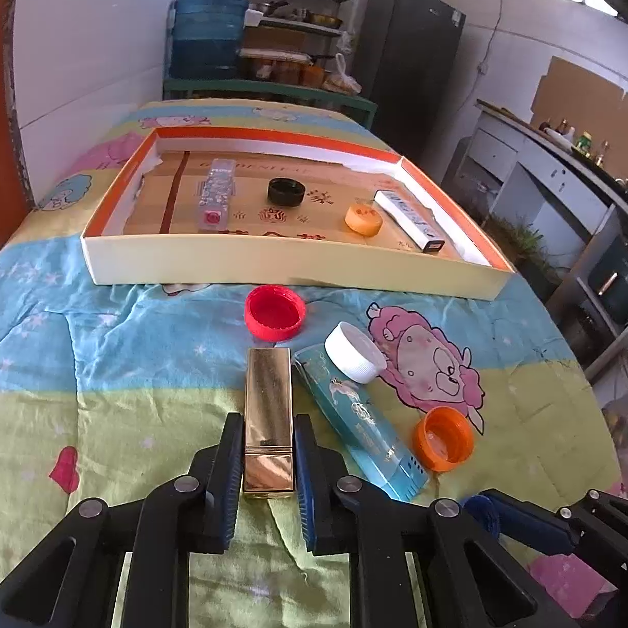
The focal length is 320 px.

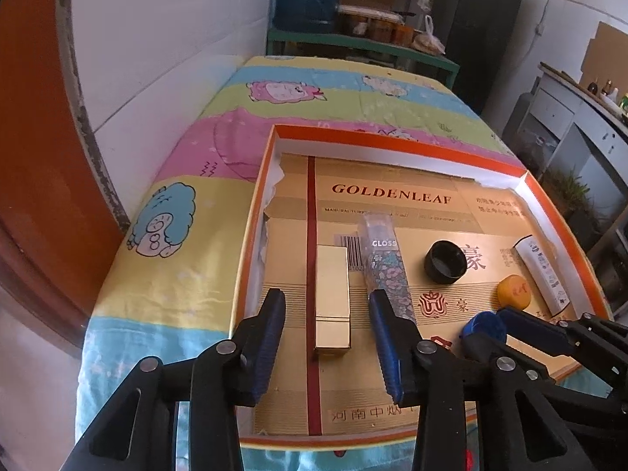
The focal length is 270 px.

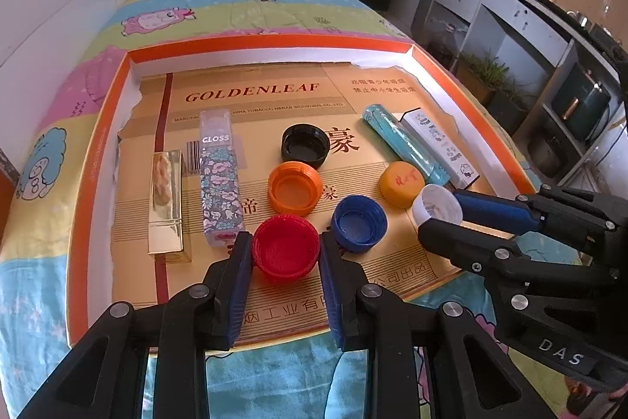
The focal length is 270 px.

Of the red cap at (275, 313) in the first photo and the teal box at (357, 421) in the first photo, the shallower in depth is the teal box.
